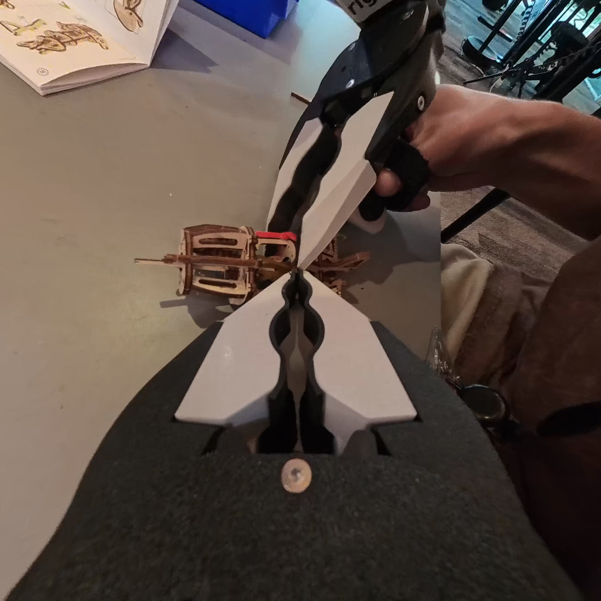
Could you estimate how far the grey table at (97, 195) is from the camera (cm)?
around 16.3 centimetres
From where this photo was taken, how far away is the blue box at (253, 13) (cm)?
around 27.9 centimetres
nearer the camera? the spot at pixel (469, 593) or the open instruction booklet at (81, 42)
the spot at pixel (469, 593)
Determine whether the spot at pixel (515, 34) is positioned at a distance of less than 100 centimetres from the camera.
no
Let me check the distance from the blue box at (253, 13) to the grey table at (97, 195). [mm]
around 286 millimetres
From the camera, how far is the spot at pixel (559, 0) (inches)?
around 85.4 inches
